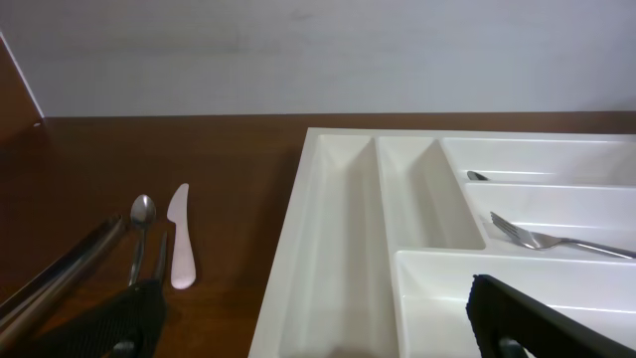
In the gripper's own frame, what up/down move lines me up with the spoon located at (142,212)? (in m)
down 0.12 m
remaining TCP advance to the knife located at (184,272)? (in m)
0.16 m
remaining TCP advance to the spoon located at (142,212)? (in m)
0.24 m
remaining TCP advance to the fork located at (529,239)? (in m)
0.20 m
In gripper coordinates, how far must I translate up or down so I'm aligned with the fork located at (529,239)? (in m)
down 0.13 m
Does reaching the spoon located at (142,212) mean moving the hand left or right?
left
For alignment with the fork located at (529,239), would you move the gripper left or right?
right
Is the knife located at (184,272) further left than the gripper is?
yes
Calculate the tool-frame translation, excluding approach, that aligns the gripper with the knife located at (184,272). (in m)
left 0.13 m, down 0.14 m
